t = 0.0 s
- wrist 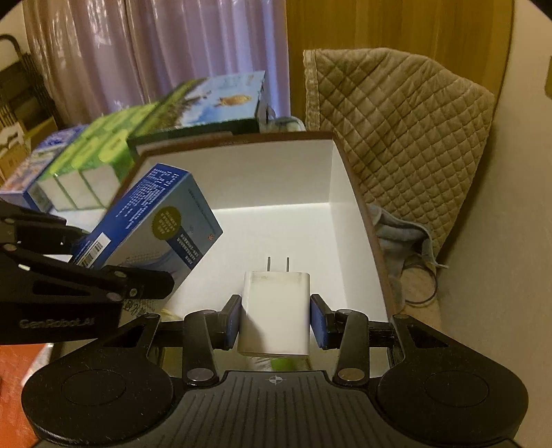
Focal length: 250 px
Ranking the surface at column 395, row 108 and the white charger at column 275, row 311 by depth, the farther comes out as the surface at column 395, row 108.
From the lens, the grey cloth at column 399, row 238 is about five hundred sixty-two millimetres away.
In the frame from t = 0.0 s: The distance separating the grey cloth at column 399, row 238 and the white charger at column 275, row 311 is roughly five hundred twenty-eight millimetres.
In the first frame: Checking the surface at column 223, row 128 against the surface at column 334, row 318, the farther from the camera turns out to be the surface at column 223, row 128.
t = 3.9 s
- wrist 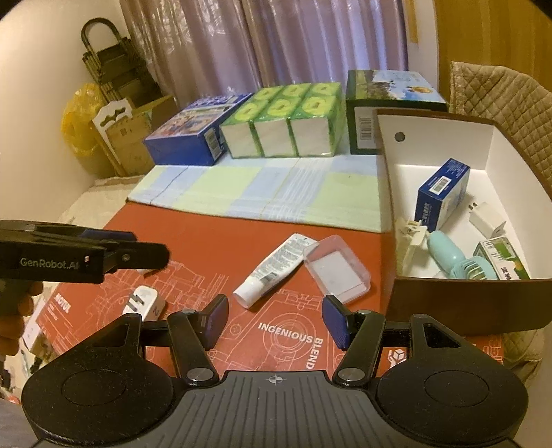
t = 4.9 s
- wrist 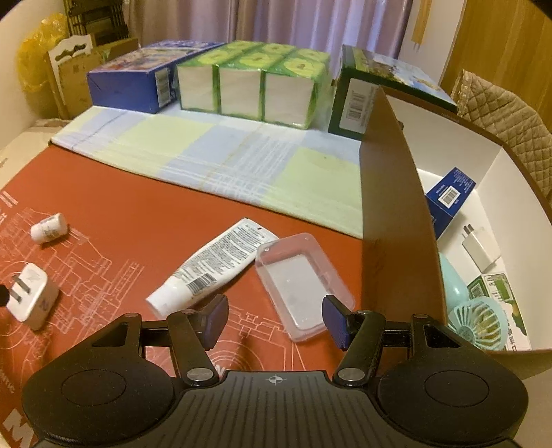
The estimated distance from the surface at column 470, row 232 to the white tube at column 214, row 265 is three hundred twenty-five millimetres.
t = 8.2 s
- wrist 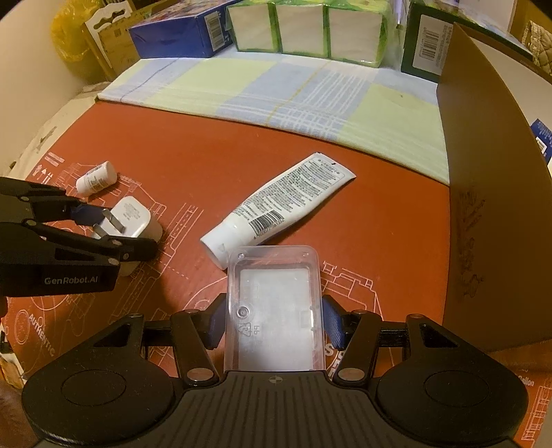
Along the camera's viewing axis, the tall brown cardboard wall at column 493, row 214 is one hundred twelve millimetres out.
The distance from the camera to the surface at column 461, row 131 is one hundred seventy-seven millimetres.
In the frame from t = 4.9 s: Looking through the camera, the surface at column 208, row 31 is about one thousand one hundred forty-five millimetres away.
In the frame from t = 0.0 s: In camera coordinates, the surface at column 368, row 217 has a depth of two hundred one millimetres.
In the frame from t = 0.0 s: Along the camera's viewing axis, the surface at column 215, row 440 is thirty-seven millimetres out.
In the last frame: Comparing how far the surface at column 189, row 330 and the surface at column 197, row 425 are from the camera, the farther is the surface at column 189, row 330.
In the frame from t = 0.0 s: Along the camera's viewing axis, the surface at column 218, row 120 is three hundred eleven millimetres out.
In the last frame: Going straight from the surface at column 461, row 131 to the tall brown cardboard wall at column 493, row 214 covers one hundred fourteen millimetres.
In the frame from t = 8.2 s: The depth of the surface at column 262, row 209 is one hundred eighty-seven millimetres.
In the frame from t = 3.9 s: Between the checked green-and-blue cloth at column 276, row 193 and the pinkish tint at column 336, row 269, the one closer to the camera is the pinkish tint.
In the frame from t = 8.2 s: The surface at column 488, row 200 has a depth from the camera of one hundred twenty-two millimetres.
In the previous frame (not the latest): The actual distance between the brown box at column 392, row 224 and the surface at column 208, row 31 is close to one thousand six hundred thirty-five millimetres.
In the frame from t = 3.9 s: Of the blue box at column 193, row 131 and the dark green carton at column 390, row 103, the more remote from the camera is the blue box.
